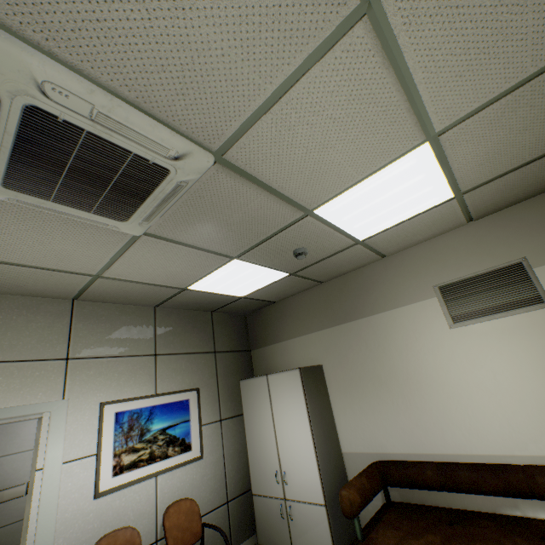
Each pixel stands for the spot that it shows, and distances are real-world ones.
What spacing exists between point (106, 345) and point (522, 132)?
4.45 meters

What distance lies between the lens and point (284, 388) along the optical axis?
370 centimetres

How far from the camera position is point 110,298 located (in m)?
3.41

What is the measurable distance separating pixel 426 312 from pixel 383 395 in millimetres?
1154

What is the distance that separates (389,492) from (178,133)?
4173 mm

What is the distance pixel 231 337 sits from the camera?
4.83 meters

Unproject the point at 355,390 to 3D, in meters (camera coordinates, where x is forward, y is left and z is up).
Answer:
(3.65, -1.11, -1.58)

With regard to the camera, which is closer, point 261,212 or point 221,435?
point 261,212

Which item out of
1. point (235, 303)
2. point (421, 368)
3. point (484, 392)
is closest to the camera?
point (484, 392)

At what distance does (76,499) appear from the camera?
2.67 m

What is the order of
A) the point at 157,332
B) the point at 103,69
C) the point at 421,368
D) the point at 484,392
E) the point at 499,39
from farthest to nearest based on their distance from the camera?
the point at 157,332 > the point at 421,368 > the point at 484,392 > the point at 499,39 > the point at 103,69

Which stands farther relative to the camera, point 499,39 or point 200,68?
point 499,39

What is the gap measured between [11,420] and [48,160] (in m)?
2.62

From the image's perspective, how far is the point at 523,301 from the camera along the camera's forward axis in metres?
2.69

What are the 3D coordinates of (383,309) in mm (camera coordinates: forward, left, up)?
(3586, -1462, -487)

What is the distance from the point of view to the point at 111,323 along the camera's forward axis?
11.4ft

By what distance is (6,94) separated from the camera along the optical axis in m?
1.09

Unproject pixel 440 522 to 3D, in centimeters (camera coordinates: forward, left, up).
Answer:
(256, -158, -235)

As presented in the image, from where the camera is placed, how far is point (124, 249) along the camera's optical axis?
2.45m

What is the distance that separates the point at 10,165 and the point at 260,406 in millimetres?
3732

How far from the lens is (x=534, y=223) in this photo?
2746 mm

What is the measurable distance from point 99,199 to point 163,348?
268cm

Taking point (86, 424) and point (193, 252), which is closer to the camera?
point (193, 252)
